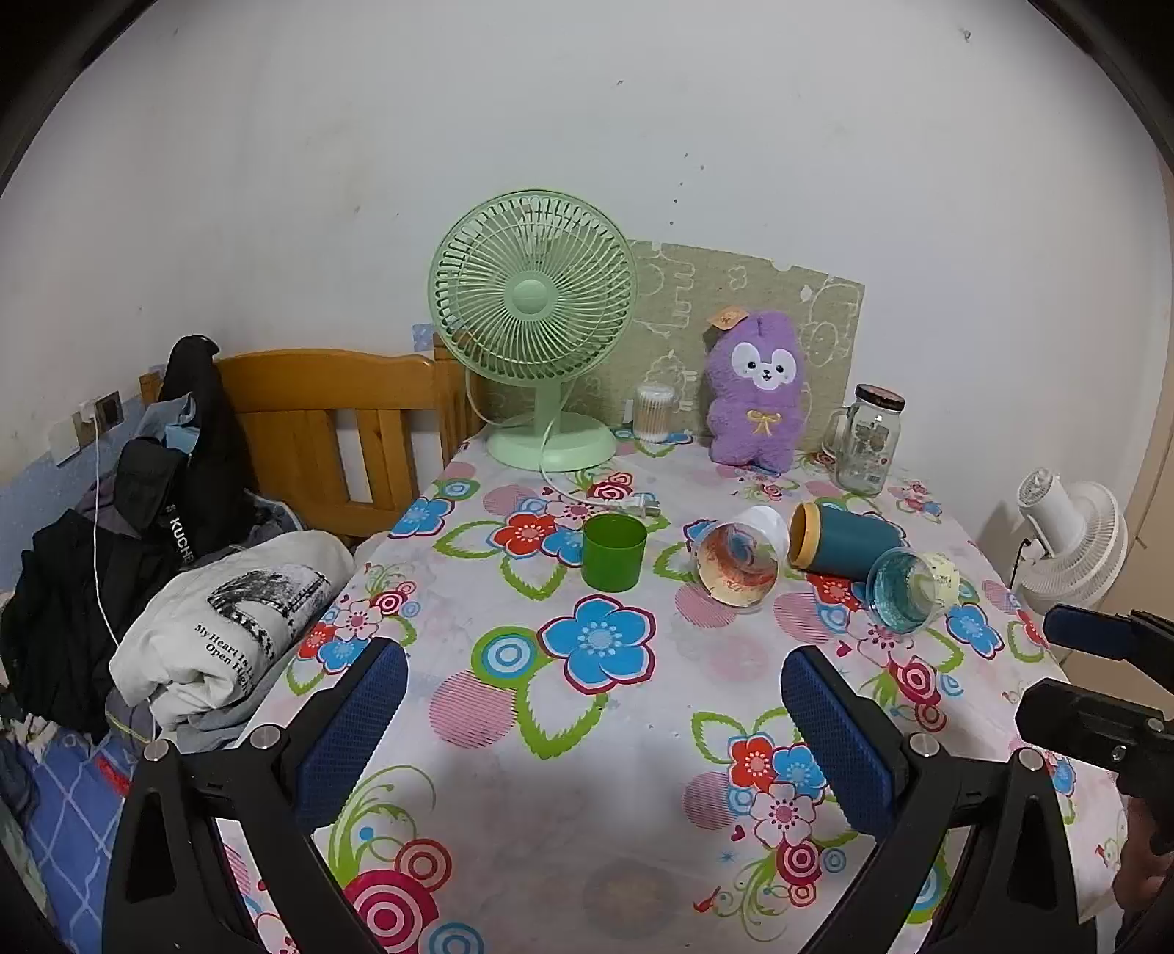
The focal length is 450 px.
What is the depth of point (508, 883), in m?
0.165
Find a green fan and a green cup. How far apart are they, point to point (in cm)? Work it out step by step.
Green fan: pixel (532, 282), depth ≈ 39.1 cm
Green cup: pixel (621, 528), depth ≈ 38.0 cm
Offset across the image ≈ 24.7 cm
Depth offset = 39.1 − 38.0 = 1.1 cm
Distance = √(offset across the image² + depth offset²) = √(24.7² + 1.1²) = 24.7 cm
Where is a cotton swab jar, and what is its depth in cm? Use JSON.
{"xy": [654, 398], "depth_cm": 61.3}
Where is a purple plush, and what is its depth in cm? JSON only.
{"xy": [756, 362], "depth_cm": 54.1}
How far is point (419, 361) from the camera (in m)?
0.619
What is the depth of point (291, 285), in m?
0.598
